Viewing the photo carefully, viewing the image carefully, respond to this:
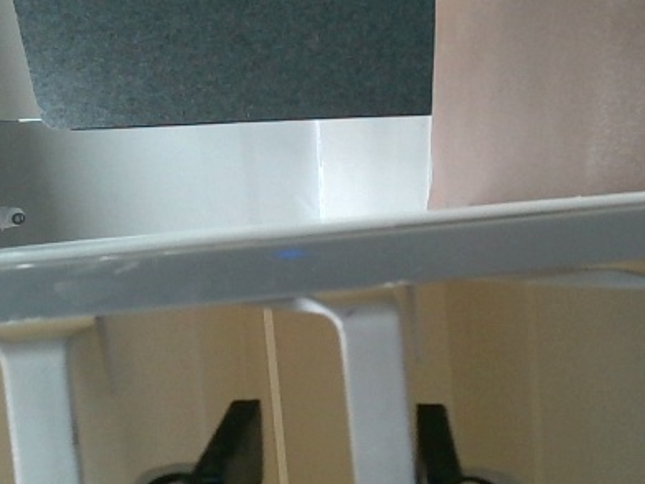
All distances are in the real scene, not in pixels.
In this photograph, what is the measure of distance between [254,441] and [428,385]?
110 millimetres

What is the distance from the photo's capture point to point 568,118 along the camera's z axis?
25.8 cm

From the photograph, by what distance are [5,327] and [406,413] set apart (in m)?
0.079

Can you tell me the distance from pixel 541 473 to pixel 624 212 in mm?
145

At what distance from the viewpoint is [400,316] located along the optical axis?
125 millimetres

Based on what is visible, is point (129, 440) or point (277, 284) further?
point (129, 440)

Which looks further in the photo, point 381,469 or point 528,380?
point 528,380

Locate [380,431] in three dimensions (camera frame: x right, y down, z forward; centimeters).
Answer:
(1.2, 3.7, 12.7)

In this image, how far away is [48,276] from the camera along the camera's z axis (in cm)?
12.3

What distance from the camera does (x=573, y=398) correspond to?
7.84 inches

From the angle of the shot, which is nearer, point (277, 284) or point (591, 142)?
point (277, 284)

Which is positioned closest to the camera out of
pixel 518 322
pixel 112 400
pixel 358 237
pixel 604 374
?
pixel 358 237

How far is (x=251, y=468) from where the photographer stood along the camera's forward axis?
0.157 m

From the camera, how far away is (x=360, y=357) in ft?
0.413

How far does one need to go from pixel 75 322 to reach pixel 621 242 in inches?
4.23

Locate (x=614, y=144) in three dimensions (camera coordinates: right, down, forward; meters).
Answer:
(0.104, -0.035, 0.219)

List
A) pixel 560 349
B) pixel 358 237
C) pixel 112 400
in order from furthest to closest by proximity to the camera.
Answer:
pixel 560 349
pixel 112 400
pixel 358 237

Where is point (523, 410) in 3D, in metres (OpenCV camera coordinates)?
(0.076, 0.063, 0.237)

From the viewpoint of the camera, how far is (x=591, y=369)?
183mm

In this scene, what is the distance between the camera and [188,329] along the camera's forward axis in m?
0.210

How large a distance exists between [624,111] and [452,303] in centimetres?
9.6

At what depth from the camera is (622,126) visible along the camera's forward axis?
21.2 cm
